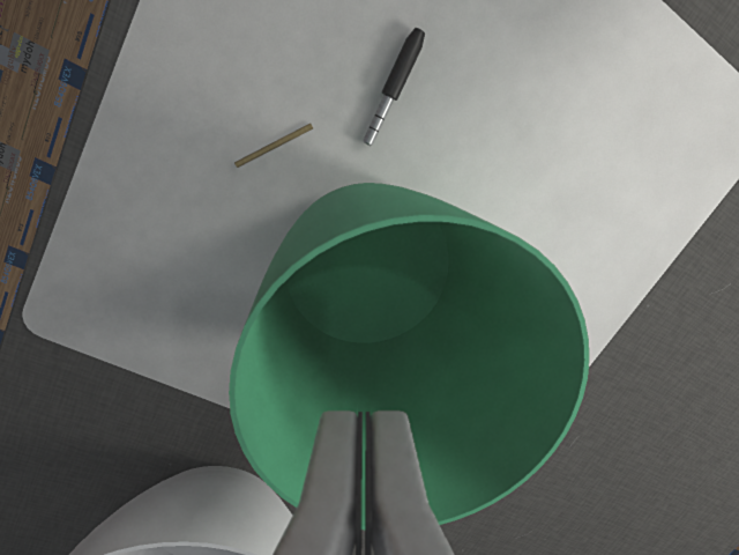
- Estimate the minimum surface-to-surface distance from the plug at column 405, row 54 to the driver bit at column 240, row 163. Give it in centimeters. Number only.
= 3.0
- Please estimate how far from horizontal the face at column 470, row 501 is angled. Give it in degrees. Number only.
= 90
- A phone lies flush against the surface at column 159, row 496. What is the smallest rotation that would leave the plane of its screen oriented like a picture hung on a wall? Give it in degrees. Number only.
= 21
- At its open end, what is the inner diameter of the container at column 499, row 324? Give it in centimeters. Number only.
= 12.3
